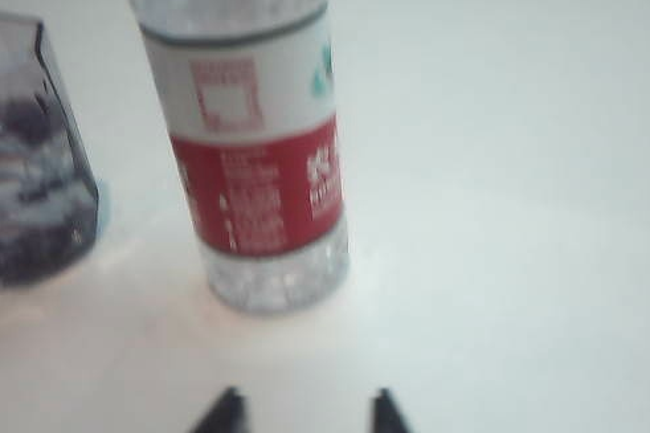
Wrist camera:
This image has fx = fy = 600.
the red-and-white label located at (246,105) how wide Roughly 5.6 cm.
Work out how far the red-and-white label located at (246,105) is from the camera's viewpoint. 18.7 cm, roughly.
